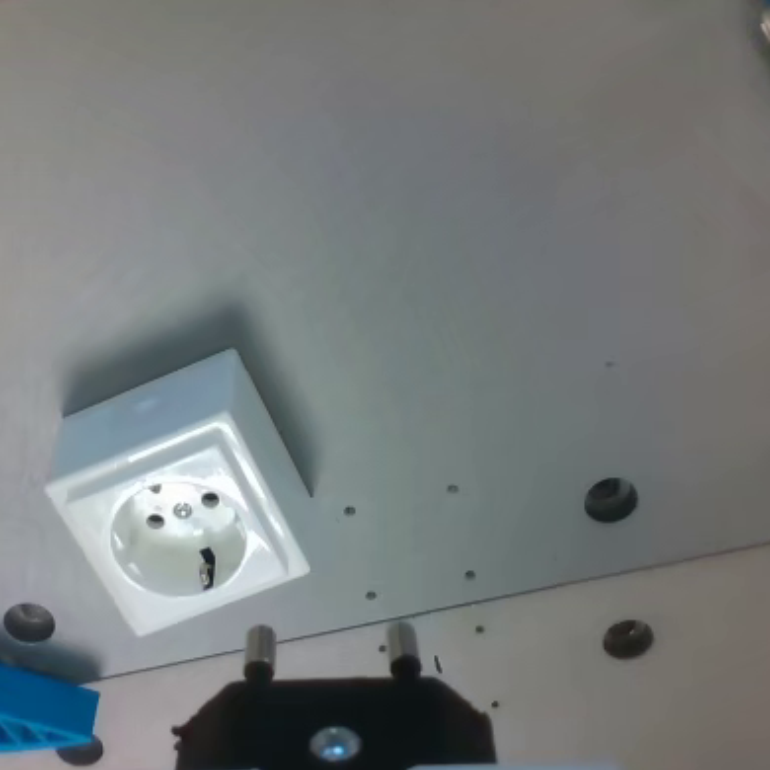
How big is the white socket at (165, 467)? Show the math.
True size: about 7.4 cm
Edges: (134, 391), (223, 604)
Size in the image = sqrt((223 - 134)^2 + (604 - 391)^2) = 231 px
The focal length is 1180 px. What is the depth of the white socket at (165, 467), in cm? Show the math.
Depth = focal length * true size / size in the image = 1180 * 7.4 / 231 = 37.8 cm
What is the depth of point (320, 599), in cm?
42.8
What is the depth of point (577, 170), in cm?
35.5
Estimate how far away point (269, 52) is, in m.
0.336
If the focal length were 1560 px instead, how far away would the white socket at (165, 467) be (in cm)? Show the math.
Depth = focal length * true size / size in the image = 1560 * 7.4 / 231 = 50.0 cm
